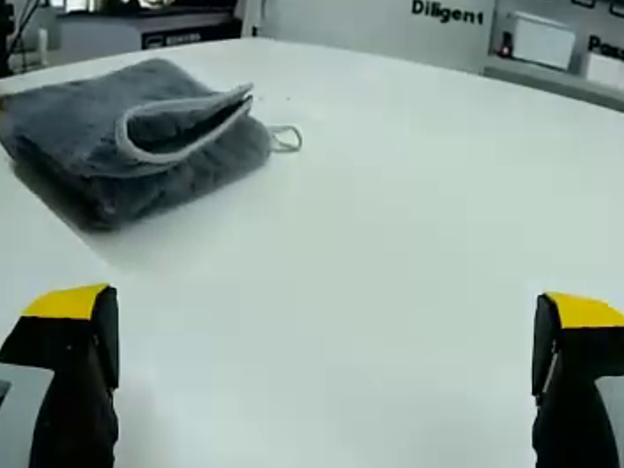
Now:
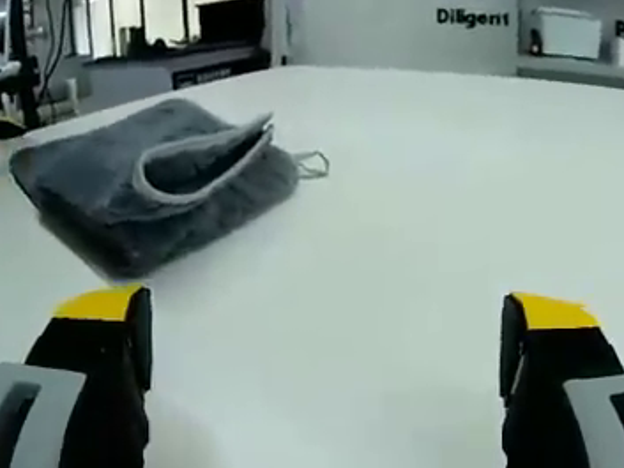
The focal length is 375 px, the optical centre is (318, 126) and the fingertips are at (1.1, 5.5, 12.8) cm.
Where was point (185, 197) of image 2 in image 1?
[163, 157]
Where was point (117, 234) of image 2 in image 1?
[93, 188]
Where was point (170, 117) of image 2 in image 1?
[152, 77]
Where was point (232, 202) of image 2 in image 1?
[205, 166]
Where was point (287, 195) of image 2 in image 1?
[259, 165]
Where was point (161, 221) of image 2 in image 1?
[138, 179]
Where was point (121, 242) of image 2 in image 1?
[96, 197]
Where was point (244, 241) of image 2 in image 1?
[218, 207]
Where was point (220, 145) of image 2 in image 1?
[201, 110]
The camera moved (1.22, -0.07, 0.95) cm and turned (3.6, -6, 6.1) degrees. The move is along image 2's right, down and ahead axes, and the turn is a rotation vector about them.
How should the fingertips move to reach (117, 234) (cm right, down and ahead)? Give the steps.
Same point in image 1: (93, 188)
Lens distortion: large, but it has little effect on this depth
With the camera's turn undone = (93, 188) rotated by (-3.6, 6, -6.1) degrees = (149, 229)
Shift in x = 149 - 117 = 32 px
Pixels from centre = 149 - 318 = -169 px
Depth = (focal length * move right - pixels from centre * move ahead) / shift = (375 * 1.22 - (-169) * 0.95) / 32 = (457.5 - (-160.55)) / 32 = 618.05 / 32 = 19.3 cm
Right of the camera ≈ -11.9 cm
Down from the camera ≈ 6.4 cm
Offset = (right, down, depth) - fingertips = (-11.9, 6.4, 19.3) - (1.1, 5.5, 12.8) = (-13.0, 0.9, 6.5) cm
Between the fingers? no
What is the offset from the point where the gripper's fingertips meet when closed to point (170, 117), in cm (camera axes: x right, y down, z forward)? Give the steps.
Same point in image 1: (152, 77)
Lens distortion: too large to triangulate
Depth by eye ≈ 33.3 cm
Right of the camera ≈ -13.9 cm
Down from the camera ≈ -0.9 cm
Offset = (right, down, depth) - fingertips = (-13.9, -0.9, 33.3) - (1.1, 5.5, 12.8) = (-15.0, -6.4, 20.5) cm
Between the fingers? no
